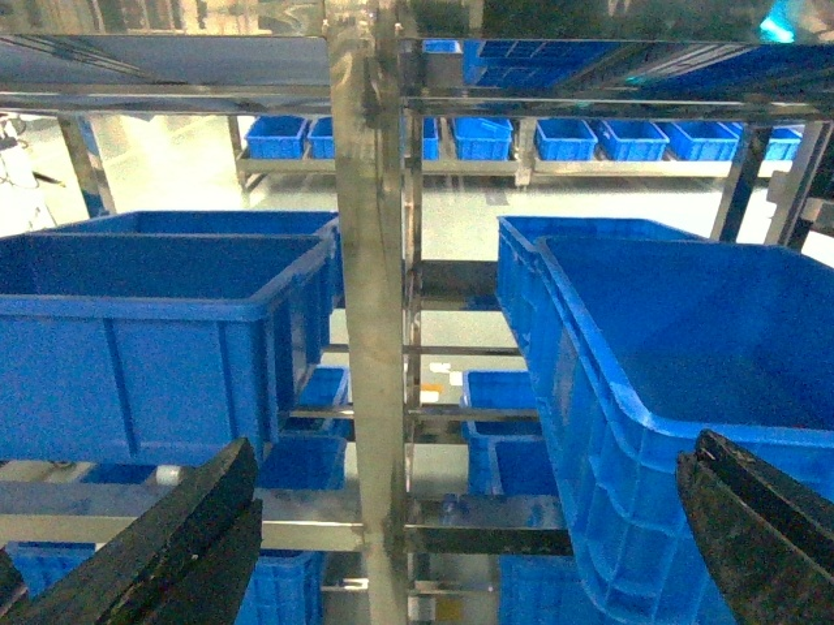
Is the steel post located at (372, 300) still farther away than 0.1 m along the line the tool tip is pointing? True or false?

true

How far is the steel post located at (372, 300) laterally from where the fingertips are? Tell me briefly.

Just about 0.044 m left.

